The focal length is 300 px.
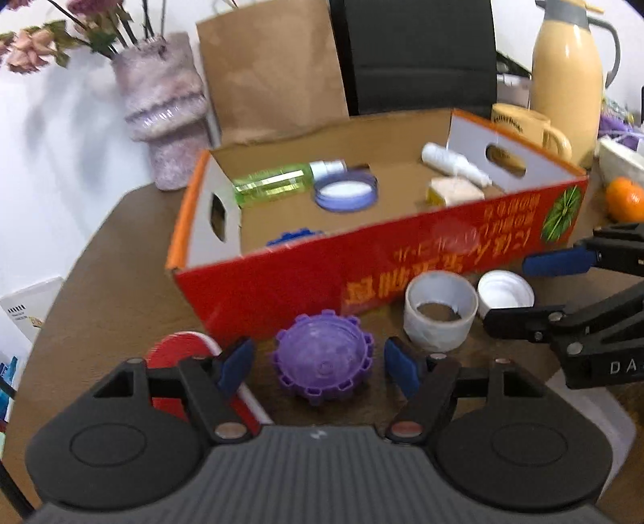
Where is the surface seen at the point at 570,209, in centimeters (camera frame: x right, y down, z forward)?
(21.6, -5.1, 18.8)

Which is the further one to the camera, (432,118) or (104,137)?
(104,137)

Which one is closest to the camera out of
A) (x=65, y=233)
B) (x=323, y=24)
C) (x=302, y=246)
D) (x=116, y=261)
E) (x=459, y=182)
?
(x=302, y=246)

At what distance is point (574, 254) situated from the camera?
0.141m

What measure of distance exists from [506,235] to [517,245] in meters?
0.024

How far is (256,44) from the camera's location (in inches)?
13.66

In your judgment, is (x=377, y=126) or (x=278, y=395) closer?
(x=278, y=395)

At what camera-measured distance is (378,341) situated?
0.578 feet

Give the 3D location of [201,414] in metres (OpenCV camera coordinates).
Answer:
(-0.030, 0.036, 0.064)

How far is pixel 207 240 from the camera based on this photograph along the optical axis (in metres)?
0.198

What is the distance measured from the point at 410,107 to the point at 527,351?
0.382 m

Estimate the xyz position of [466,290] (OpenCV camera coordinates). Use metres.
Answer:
(0.089, 0.013, 0.168)

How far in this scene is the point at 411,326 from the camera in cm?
16.3

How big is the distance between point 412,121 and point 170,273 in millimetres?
340

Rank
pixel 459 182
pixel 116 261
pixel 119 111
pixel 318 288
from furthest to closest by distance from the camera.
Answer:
pixel 119 111 > pixel 116 261 > pixel 459 182 > pixel 318 288

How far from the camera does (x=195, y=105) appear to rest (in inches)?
14.15

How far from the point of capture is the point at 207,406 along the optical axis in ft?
0.225

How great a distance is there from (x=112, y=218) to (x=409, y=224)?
45.2cm

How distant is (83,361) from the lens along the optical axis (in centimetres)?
18.5

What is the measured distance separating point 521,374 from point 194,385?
103 millimetres

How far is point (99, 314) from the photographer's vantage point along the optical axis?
0.226 meters

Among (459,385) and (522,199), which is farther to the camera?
(522,199)

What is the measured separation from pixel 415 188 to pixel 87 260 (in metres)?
0.419
